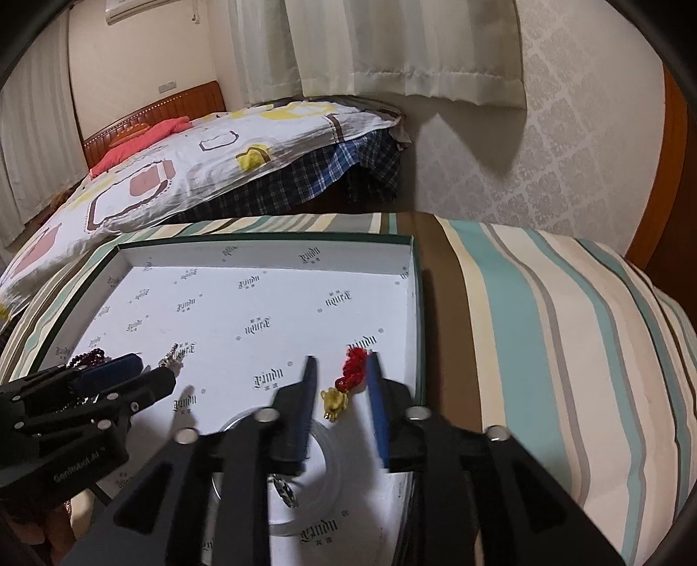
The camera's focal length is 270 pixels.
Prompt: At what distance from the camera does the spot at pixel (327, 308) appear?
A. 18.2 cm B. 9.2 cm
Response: A. 18.2 cm

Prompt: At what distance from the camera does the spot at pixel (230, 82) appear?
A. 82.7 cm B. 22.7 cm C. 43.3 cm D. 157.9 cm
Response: D. 157.9 cm

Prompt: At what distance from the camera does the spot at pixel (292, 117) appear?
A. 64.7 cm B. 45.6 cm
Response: A. 64.7 cm

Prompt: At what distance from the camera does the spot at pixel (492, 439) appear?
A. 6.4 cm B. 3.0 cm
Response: A. 6.4 cm

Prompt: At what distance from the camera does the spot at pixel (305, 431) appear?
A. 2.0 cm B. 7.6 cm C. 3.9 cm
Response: B. 7.6 cm

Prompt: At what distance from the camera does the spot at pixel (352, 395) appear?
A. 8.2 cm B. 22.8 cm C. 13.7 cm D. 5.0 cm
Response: C. 13.7 cm

